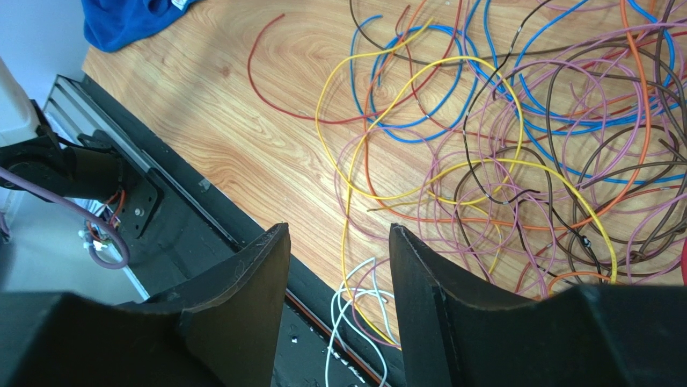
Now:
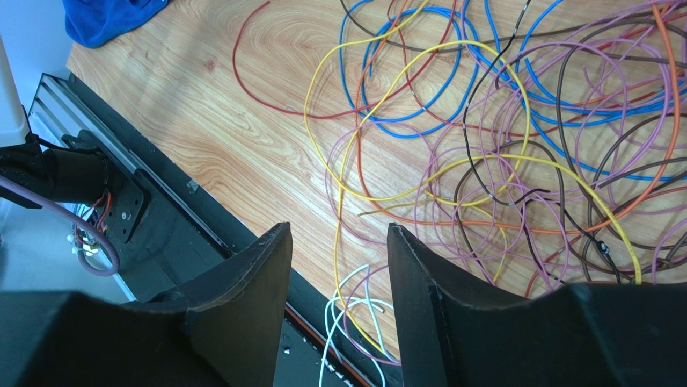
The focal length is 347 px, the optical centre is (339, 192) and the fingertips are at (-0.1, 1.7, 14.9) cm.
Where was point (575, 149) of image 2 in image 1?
[562, 155]
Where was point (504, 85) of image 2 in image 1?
[500, 96]
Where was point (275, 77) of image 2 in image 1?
[288, 84]
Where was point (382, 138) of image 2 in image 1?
[389, 142]
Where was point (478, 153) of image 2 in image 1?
[476, 157]
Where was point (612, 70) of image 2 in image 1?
[594, 86]
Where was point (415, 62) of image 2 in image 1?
[420, 74]
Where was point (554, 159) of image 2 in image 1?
[544, 164]
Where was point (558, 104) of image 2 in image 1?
[548, 114]
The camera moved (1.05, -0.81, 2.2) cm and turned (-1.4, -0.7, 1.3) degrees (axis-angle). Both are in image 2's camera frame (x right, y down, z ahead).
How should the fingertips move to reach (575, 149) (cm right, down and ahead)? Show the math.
Same point in image 1: (562, 155)
Lens distortion: small
With the camera's turn undone = (562, 155) rotated by (1.4, 0.7, -1.3) degrees = (568, 141)
Parallax in y = 141 - 149 = -8 px, too small to triangulate
Depth by eye ≈ 19.1 cm
Right of the camera = (x - centre x) · depth / focal length = (575 - 339) · 19.1 / 347 = 13.0 cm
Down from the camera = (y - centre y) · depth / focal length = (149 - 192) · 19.1 / 347 = -2.4 cm
From the fingertips = (right, down, depth) - fingertips = (13.0, -2.4, 19.1) - (-0.1, 1.7, 14.9) = (13.1, -4.1, 4.2) cm
Is that point where the fingertips would close? no
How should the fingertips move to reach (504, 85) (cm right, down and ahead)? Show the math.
Same point in image 1: (500, 96)
Lens distortion: small
With the camera's turn undone = (500, 96) rotated by (1.4, 0.7, -1.3) degrees = (504, 82)
Parallax in y = 82 - 85 = -3 px, too small to triangulate
Depth by eye ≈ 21.7 cm
Right of the camera = (x - centre x) · depth / focal length = (504 - 339) · 21.7 / 347 = 10.3 cm
Down from the camera = (y - centre y) · depth / focal length = (85 - 192) · 21.7 / 347 = -6.7 cm
From the fingertips = (right, down, depth) - fingertips = (10.3, -6.7, 21.7) - (-0.1, 1.7, 14.9) = (10.4, -8.4, 6.8) cm
Is that point where the fingertips would close? no
